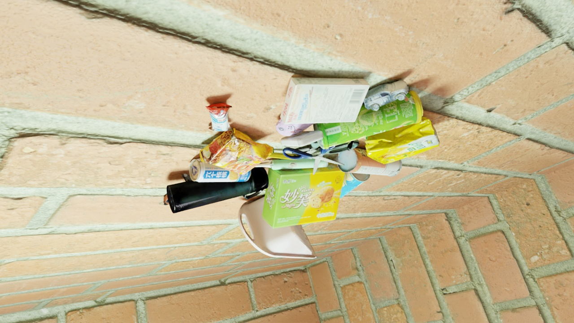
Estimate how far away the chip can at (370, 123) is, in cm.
86.4
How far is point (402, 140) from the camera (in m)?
0.972
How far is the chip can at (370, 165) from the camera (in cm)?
114.9
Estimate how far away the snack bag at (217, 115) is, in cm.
74.5
